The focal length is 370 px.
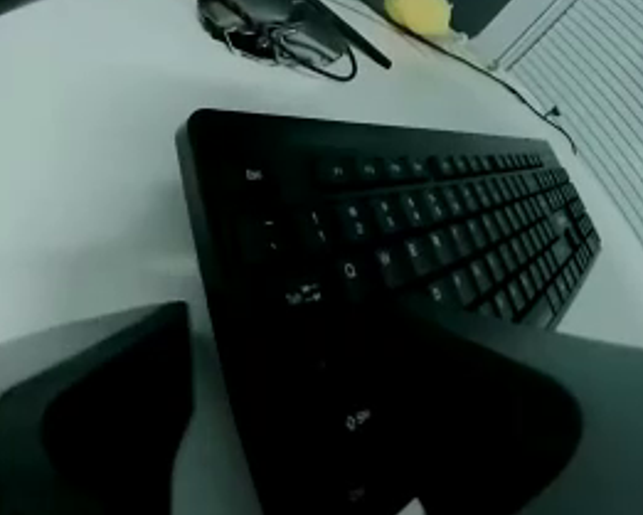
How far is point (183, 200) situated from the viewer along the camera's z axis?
5.50 inches

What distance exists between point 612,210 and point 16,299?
85.0 centimetres

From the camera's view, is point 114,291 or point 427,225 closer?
point 114,291

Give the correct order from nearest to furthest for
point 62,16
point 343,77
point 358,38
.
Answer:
point 62,16 < point 343,77 < point 358,38

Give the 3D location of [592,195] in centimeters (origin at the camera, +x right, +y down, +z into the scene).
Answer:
(46.9, -7.5, 58.1)

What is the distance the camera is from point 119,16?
149mm

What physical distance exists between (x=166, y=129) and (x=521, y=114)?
0.61 meters

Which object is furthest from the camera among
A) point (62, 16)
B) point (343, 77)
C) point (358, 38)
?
point (358, 38)

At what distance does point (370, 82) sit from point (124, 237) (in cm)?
23.9

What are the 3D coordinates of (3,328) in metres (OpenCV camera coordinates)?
(-0.088, 0.027, 0.089)

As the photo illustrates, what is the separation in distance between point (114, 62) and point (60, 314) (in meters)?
0.12

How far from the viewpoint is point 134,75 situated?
0.474 feet

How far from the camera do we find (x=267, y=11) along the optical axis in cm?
17.8

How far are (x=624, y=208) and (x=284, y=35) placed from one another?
79.8 cm

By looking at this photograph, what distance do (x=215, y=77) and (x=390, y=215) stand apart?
0.12 metres

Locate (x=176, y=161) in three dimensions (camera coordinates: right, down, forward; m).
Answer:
(-0.061, -0.038, 0.144)

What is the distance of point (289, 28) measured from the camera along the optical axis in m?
0.19

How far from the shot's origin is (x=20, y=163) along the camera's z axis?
10.3 cm

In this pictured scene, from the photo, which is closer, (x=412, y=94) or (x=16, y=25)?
(x=16, y=25)

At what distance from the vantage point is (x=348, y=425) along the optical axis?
0.10m

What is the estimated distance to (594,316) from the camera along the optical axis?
1.094ft

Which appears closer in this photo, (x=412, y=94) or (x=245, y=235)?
(x=245, y=235)

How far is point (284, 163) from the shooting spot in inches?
4.51
